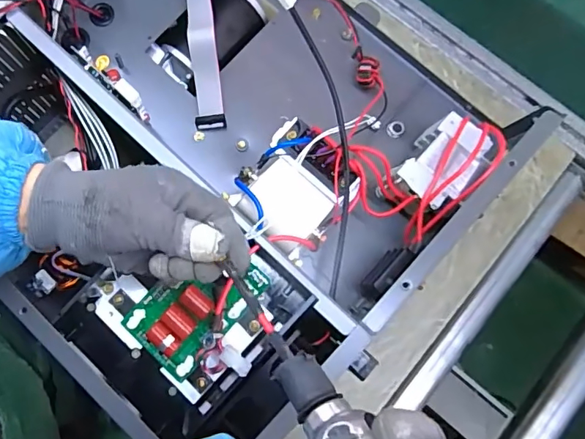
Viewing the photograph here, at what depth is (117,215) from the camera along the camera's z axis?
28.0cm

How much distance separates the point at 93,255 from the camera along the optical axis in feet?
0.996

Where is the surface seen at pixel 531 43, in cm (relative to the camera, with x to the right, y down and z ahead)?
(31.7, -24.5, 72.5)

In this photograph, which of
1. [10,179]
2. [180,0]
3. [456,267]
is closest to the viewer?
[10,179]

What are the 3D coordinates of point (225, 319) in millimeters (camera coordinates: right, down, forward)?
(-60, 83, 407)

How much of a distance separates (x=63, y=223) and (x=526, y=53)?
68.4 centimetres

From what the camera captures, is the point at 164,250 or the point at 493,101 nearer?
the point at 164,250

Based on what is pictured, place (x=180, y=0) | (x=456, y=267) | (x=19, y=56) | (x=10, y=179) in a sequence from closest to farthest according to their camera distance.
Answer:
(x=10, y=179) < (x=19, y=56) < (x=180, y=0) < (x=456, y=267)

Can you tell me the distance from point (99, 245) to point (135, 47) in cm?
27.9

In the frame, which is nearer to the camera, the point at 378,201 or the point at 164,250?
the point at 164,250

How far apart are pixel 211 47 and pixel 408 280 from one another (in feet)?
0.889

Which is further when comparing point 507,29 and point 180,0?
point 507,29

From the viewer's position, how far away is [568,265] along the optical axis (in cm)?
143.2

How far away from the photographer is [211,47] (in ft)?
1.460

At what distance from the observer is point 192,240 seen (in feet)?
0.961

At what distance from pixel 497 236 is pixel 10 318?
0.592 meters

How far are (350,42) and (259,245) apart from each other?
0.253 m

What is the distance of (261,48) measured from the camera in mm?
498

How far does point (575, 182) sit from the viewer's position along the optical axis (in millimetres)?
745

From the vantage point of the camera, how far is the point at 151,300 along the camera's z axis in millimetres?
399

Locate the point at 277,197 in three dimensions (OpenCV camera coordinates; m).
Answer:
(-0.016, -0.020, 0.409)

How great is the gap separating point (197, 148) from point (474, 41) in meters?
0.457

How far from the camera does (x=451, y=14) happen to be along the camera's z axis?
0.732 meters
